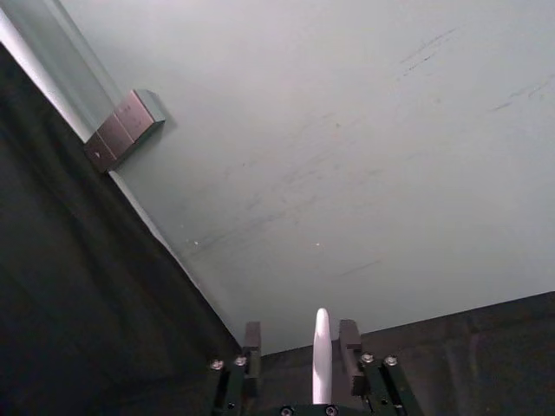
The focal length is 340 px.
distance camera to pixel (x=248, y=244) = 0.873 meters
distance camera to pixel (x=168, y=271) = 0.955 meters
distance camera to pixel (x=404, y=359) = 0.381 meters
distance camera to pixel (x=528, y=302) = 0.350 meters
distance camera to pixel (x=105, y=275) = 0.903 meters
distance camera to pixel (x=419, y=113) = 0.610 meters
